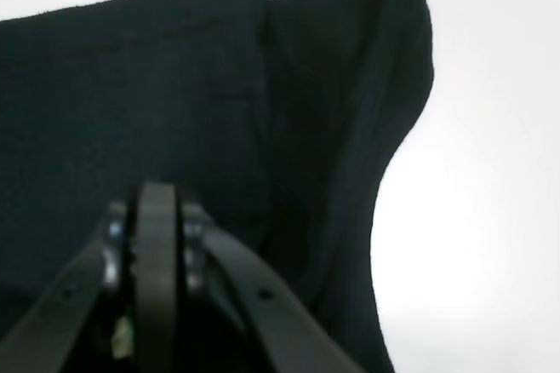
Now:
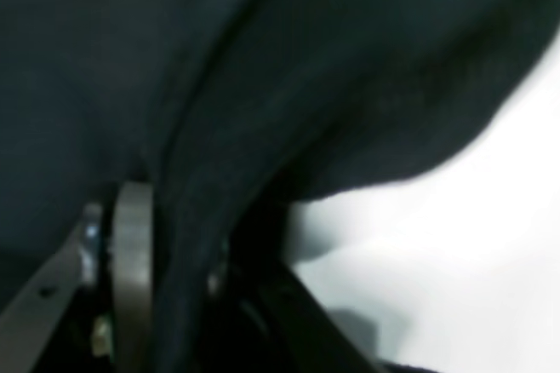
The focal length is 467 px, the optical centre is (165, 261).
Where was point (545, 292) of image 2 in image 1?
out of view
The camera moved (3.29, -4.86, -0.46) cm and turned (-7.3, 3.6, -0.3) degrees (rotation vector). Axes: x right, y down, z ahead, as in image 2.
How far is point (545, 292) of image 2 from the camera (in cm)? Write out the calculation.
Same point in image 1: out of view, so can't triangulate
Depth ≈ 15.6 cm
